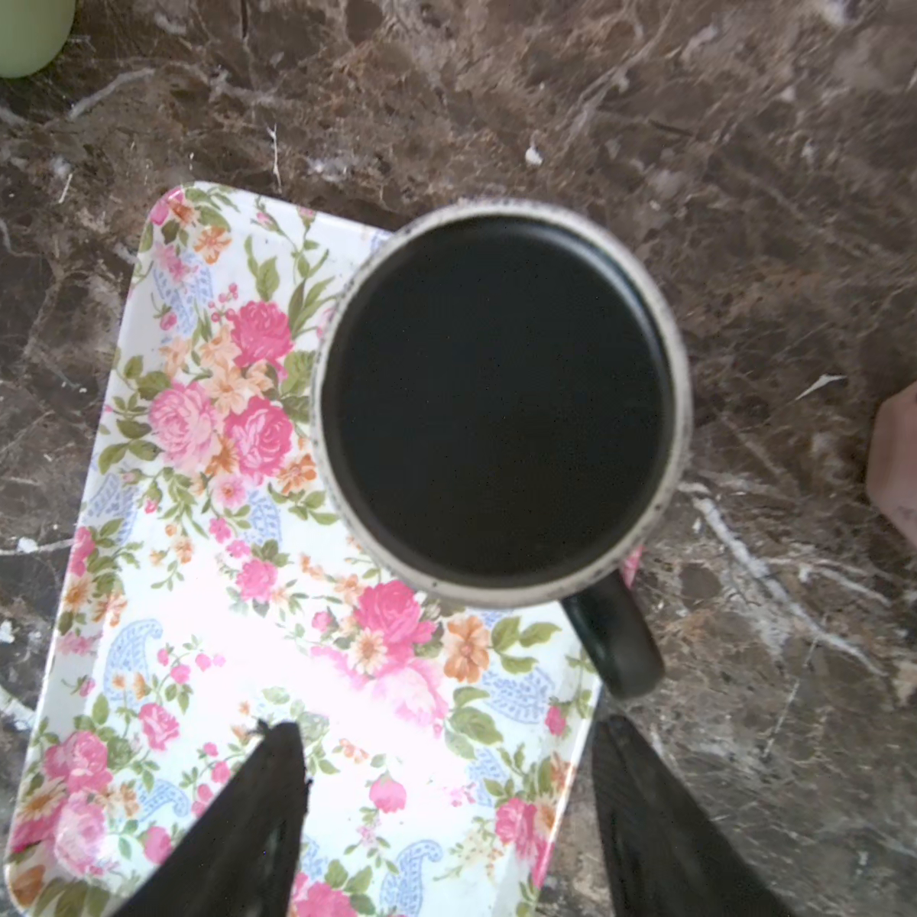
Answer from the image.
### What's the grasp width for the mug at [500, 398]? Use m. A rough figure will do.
Approx. 0.08 meters

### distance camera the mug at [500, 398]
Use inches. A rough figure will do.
Approx. 4 inches

